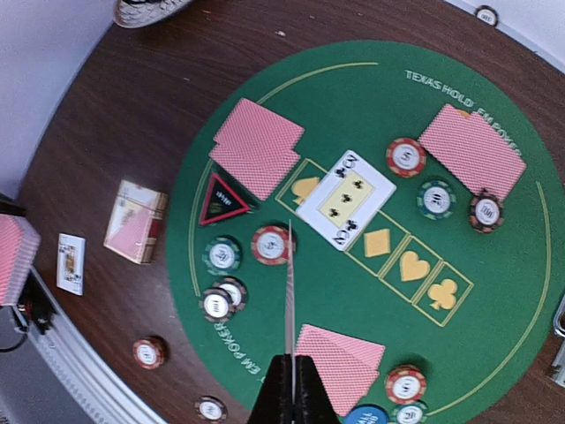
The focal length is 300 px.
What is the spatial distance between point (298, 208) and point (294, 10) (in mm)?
275

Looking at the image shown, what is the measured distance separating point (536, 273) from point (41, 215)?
0.732 metres

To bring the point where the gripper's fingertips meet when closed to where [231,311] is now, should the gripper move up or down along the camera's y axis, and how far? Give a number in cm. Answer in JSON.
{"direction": "down", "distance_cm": 5.5}

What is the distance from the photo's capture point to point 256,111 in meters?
0.336

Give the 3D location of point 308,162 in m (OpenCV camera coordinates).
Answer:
(0.023, -0.051, 0.316)

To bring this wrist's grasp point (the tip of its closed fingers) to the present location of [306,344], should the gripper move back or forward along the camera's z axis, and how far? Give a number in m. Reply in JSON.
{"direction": "forward", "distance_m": 0.199}

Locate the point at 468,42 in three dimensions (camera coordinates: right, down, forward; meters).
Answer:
(0.235, -0.216, 0.296)

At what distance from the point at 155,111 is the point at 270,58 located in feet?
0.563

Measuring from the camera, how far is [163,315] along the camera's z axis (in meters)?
0.332

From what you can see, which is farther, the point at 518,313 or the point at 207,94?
the point at 207,94

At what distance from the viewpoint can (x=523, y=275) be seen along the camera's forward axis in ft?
0.826

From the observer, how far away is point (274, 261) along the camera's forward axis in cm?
30.1

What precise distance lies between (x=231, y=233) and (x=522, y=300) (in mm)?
336

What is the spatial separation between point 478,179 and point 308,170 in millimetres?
186

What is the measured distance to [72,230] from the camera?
38.2 cm

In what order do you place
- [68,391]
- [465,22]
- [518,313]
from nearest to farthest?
[518,313] < [465,22] < [68,391]

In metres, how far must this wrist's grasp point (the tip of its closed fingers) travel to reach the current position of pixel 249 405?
0.271

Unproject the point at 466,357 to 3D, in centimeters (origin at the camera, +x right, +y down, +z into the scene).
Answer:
(19.3, 15.8, 25.5)

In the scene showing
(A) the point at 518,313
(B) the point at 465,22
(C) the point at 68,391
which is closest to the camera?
(A) the point at 518,313

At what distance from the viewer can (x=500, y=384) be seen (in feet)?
0.784

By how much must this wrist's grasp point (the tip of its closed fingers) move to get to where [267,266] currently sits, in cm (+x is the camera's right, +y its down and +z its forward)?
(-2.2, 0.5, 22.0)

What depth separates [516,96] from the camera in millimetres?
277

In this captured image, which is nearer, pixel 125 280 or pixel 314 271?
pixel 314 271

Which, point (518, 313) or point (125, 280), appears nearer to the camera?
point (518, 313)

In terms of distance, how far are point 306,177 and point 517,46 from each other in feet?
1.151

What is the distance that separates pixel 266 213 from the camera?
0.319 metres

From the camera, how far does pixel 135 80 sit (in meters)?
0.390
